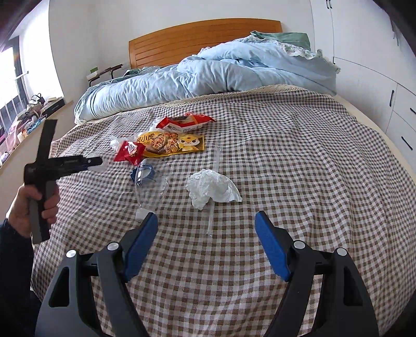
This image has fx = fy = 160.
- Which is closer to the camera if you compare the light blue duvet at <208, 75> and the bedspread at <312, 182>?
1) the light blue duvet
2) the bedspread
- 2
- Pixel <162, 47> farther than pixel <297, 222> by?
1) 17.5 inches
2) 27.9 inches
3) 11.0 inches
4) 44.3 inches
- 4
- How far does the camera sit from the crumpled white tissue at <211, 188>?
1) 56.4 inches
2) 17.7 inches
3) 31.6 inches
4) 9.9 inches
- 4
